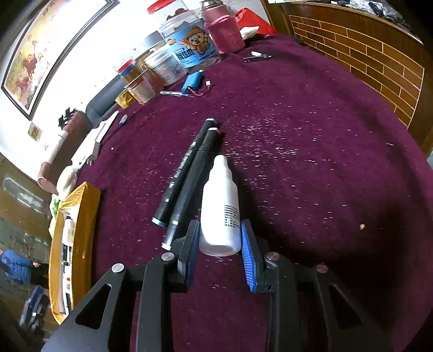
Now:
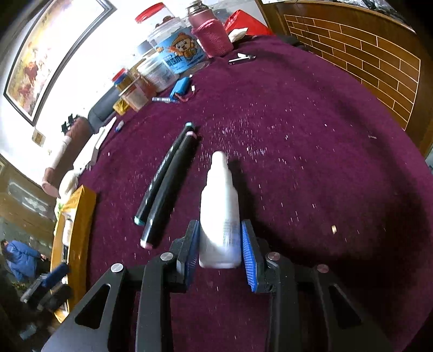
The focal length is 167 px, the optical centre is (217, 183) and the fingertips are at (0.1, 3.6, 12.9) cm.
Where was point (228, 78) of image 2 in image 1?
[243, 75]
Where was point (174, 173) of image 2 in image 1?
[200, 171]
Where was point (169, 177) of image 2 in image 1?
[194, 175]
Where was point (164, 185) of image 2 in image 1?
[188, 183]
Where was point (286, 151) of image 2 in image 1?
[316, 153]
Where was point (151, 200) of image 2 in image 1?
[173, 199]
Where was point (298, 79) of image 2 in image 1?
[319, 82]
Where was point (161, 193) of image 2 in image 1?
[185, 192]
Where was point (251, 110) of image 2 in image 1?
[275, 109]
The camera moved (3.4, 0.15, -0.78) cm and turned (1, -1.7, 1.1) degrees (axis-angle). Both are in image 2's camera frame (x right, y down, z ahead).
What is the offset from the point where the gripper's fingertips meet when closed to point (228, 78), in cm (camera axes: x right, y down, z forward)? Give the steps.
Match in image 1: (243, 75)
Lens distortion: too large to triangulate
Estimated depth: about 26.1 cm
Right of the camera: about 1.9 cm
Down from the camera: about -19.2 cm
Offset = (right, down, depth) - fingertips = (1.9, -19.2, 26.1) - (0.1, 3.6, 12.9) = (1.8, -22.8, 13.2) cm
Between the fingers? no
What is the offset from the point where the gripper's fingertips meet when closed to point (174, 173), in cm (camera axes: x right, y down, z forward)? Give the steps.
Match in image 1: (200, 171)
Lens distortion: small
Corrected for the turn = (200, 171) rotated by (-1, 1.7, -1.1) degrees = (205, 174)
Disparity in x = 205 - 174 = 31 px
Pixels from centre = 205 - 217 = -12 px
Depth = (focal length * move right - pixels from centre * move ahead) / disparity = (167 * 3.4 - (-12) * (-0.78)) / 31 = (567.8 - 9.36) / 31 = 558.44 / 31 = 18.0 cm
Right of the camera = (x - centre x) * depth / focal length = (174 - 217) * 18.0 / 167 = -4.6 cm
Down from the camera = (y - centre y) * depth / focal length = (173 - 183) * 18.0 / 167 = -1.1 cm
Offset = (right, down, depth) - fingertips = (-4.6, -1.1, 18.0) - (0.1, 3.6, 12.9) = (-4.7, -4.7, 5.1) cm
Between the fingers? no
